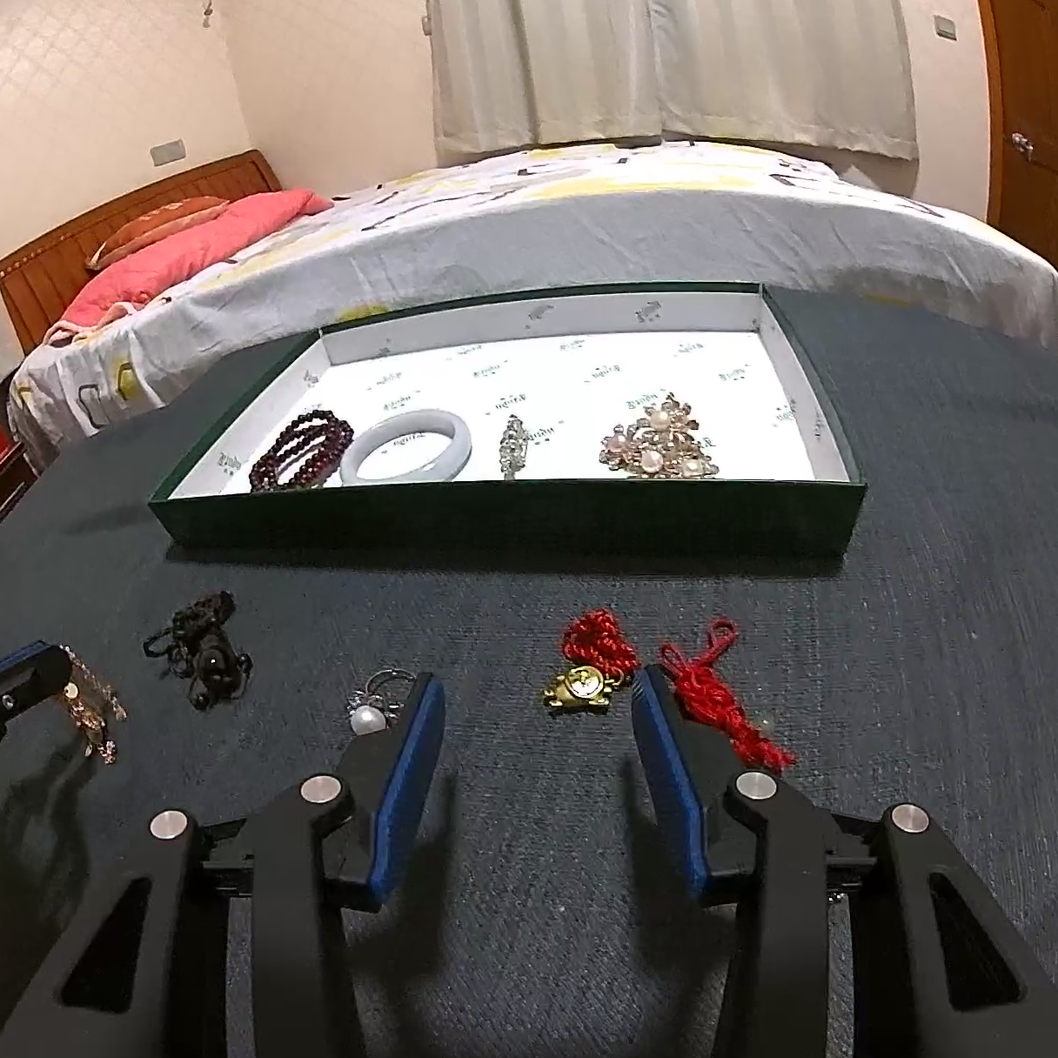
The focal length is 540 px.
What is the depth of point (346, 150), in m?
1.578
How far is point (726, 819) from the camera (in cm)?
7.2
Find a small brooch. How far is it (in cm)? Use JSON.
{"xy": [512, 445], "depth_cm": 25.2}
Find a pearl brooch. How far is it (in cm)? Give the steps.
Location: (659, 445)
Endpoints: (609, 467), (697, 431)
Span in the image = √((697 − 609)² + (467 − 431)²) = 95 px
Actual span ≈ 4.2 cm
Depth = focal length × actual span ÷ span in the image = 540 × 4.2 ÷ 95 = 23.9 cm
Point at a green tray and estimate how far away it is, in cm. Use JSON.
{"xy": [506, 515], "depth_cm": 18.8}
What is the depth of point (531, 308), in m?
0.334
